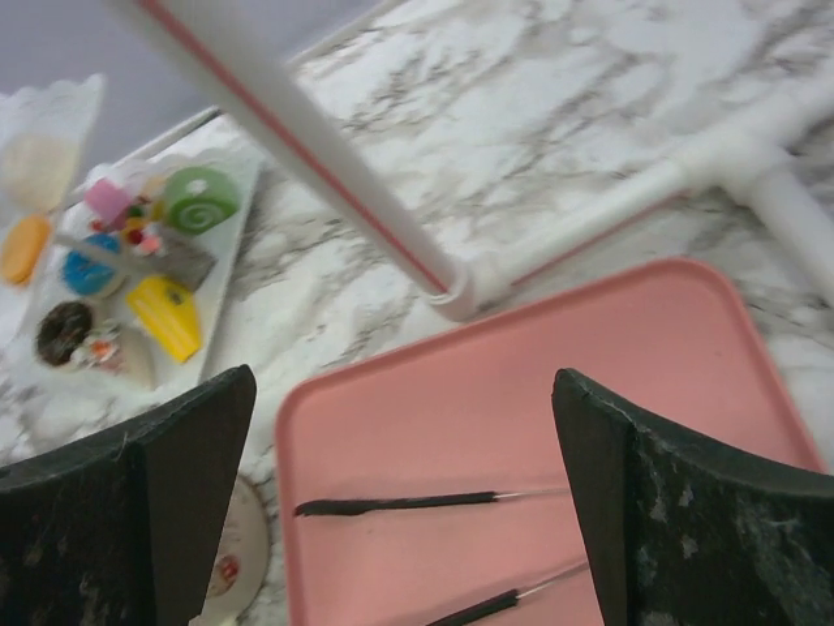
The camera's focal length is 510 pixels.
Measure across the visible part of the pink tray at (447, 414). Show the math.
Actual span: about 14.9 cm
Edge pixels: (479, 322), (564, 565)
Span in pixels = sqrt((564 - 479)^2 + (565 - 322)^2) = 257 px
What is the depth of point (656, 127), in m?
0.338
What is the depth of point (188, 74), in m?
0.142
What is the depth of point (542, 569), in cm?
27.9
